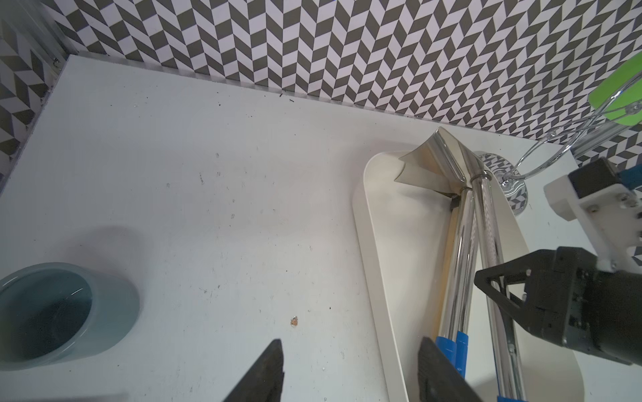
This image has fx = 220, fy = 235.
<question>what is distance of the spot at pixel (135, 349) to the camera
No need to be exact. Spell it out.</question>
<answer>Twenty-five centimetres</answer>
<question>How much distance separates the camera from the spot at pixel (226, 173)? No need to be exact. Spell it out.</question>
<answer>Thirty-five centimetres</answer>
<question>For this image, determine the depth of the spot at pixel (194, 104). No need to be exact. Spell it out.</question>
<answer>Thirty-nine centimetres</answer>
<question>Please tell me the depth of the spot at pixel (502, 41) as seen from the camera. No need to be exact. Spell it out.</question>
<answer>Forty-two centimetres</answer>
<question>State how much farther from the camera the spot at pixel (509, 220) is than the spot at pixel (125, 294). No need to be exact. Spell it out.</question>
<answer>Fourteen centimetres</answer>
